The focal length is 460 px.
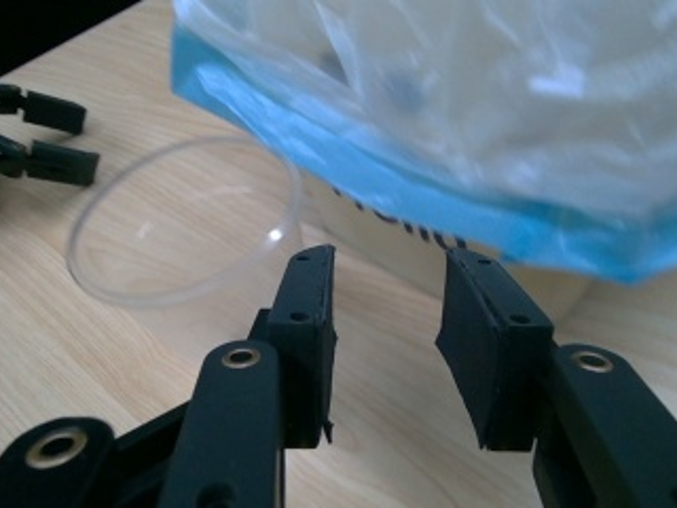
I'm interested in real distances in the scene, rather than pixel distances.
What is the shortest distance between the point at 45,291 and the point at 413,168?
0.765ft

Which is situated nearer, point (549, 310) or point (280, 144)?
point (280, 144)

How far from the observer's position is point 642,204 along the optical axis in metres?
0.097

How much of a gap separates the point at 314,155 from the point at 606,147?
0.084 metres

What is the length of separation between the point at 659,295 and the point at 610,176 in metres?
0.131

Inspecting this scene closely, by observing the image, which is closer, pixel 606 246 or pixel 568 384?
pixel 568 384

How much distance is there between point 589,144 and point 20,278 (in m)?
0.301

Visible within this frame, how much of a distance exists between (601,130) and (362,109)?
6.5cm

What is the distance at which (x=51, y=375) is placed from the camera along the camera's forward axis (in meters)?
0.223

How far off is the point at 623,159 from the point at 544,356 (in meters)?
0.048

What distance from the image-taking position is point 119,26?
1.696ft

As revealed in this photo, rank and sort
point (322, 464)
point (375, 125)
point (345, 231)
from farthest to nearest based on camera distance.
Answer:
point (345, 231)
point (322, 464)
point (375, 125)

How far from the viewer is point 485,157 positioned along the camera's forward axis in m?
0.110

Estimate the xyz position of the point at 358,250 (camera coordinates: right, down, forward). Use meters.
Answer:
(0.010, -0.002, 0.237)

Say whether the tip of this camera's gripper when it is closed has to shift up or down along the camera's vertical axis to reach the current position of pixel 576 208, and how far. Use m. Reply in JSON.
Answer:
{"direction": "up", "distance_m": 0.017}

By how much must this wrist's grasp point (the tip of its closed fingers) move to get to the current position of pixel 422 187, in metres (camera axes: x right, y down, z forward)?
(0.012, -0.025, 0.018)

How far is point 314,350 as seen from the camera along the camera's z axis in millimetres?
74

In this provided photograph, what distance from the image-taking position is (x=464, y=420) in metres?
0.175

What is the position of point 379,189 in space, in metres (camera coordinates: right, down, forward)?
(0.012, -0.019, 0.136)

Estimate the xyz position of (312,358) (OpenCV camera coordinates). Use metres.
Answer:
(-0.004, 0.017, 0.075)

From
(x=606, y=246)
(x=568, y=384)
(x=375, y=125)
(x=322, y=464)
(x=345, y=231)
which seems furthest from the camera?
(x=345, y=231)

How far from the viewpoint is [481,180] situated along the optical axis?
4.52 inches

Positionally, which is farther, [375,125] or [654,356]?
[654,356]

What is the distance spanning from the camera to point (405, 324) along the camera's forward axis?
0.206 meters

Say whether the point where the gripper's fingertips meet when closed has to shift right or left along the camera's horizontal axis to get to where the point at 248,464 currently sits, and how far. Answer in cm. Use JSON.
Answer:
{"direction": "left", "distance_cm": 2.2}

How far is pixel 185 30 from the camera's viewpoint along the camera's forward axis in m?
0.151

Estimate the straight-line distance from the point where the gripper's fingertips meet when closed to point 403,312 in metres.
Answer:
0.102
